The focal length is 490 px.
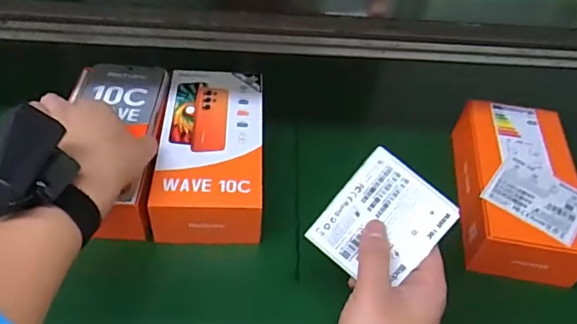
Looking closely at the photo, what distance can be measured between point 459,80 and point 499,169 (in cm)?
23.9

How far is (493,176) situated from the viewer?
0.474 metres

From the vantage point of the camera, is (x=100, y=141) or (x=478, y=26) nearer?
(x=100, y=141)

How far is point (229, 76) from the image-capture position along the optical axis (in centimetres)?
54.4

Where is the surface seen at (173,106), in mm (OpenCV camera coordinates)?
(-117, -57, 503)

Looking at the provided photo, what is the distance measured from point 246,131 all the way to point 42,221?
0.234 metres

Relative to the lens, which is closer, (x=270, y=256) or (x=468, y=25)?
(x=270, y=256)

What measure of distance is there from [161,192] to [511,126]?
1.223 feet

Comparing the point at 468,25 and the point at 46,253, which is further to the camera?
the point at 468,25

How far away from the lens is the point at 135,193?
427 mm

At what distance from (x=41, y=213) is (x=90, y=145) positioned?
0.253 feet

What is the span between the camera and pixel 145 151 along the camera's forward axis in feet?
1.331

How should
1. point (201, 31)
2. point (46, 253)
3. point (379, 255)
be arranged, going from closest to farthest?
point (46, 253)
point (379, 255)
point (201, 31)

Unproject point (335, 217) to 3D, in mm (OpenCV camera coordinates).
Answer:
(34, 40, 354)

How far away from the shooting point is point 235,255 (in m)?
0.466

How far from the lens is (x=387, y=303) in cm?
30.5

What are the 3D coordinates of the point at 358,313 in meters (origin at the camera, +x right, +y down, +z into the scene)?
(0.043, 0.093, 0.301)

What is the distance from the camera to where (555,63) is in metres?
0.724

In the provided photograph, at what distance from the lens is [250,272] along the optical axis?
46.4cm

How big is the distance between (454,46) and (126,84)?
48.1 centimetres

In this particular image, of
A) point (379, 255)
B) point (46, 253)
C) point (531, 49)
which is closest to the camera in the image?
point (46, 253)

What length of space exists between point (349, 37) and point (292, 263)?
39.2cm

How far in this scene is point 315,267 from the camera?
0.452 meters
